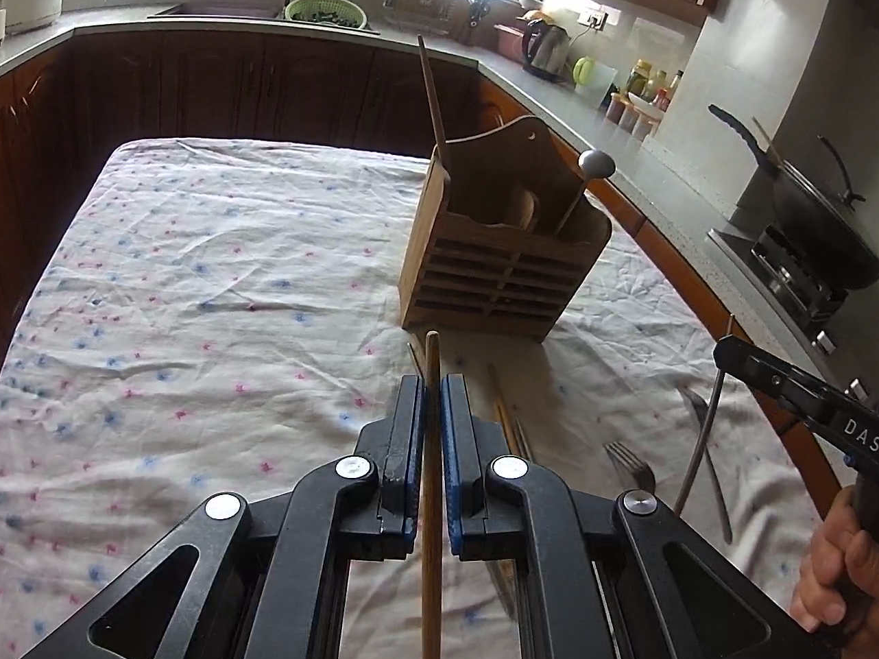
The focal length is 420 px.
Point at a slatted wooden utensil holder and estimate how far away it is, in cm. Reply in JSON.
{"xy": [476, 269], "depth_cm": 33.0}
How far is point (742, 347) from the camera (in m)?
0.164
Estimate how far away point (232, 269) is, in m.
0.352
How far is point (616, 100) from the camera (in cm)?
115.5
